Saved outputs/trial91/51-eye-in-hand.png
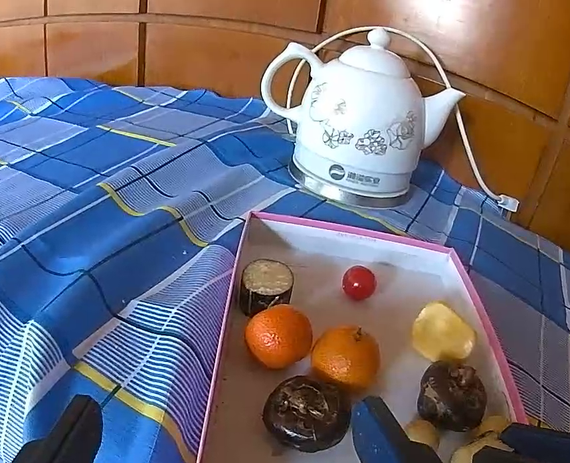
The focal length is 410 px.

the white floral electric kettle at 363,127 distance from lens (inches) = 16.4
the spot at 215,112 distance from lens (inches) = 26.5
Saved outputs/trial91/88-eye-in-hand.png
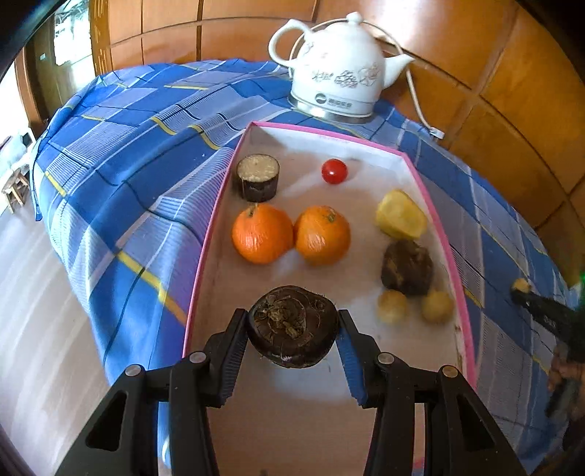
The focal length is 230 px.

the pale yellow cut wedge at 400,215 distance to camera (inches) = 6.7
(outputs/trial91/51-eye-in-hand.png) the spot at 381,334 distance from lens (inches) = 11.1
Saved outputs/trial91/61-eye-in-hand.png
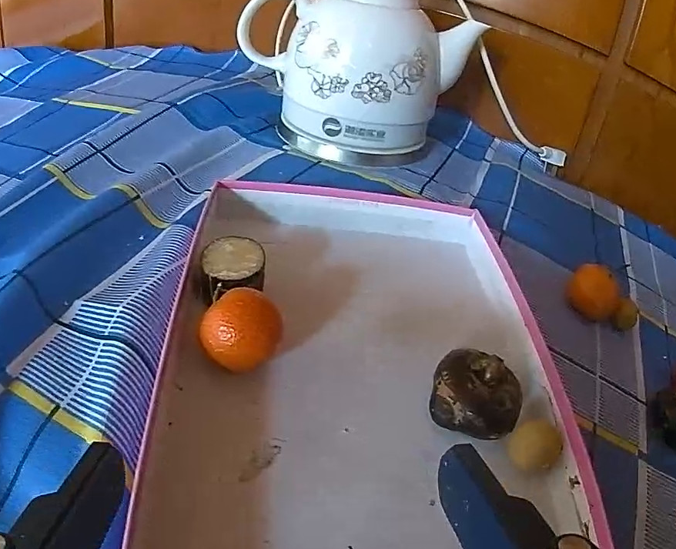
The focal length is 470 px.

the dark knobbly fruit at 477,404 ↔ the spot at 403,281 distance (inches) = 4.4
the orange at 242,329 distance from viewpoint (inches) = 8.1
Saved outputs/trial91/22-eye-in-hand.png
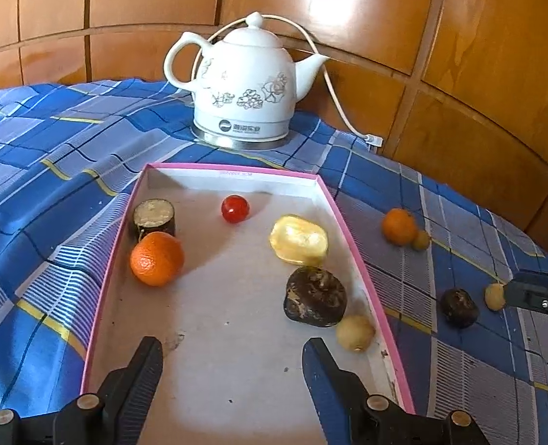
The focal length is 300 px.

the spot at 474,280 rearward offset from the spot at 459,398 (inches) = 5.4
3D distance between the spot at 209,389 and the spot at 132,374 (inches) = 3.8
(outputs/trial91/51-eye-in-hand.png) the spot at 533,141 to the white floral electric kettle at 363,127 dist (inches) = 11.8
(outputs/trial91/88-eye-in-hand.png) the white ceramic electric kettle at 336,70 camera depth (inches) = 9.2
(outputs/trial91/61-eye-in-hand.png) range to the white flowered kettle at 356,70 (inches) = 14.9
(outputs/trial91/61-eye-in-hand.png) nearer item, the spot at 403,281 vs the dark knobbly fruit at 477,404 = dark knobbly fruit at 477,404
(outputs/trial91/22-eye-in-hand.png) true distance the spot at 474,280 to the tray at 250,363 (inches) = 12.4
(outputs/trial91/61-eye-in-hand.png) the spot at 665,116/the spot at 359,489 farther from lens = spot at 665,116
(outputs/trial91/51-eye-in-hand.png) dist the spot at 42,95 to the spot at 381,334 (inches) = 28.9
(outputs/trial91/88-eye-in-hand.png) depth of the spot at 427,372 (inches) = 2.6
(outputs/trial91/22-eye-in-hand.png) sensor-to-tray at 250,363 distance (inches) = 7.0
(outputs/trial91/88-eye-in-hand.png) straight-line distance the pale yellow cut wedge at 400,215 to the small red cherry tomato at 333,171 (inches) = 2.9
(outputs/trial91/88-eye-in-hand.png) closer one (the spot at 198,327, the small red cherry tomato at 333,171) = spot at 198,327
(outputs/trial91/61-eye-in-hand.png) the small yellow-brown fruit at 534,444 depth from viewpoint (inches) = 7.6
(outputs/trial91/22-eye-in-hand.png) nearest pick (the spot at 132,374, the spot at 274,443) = spot at 132,374
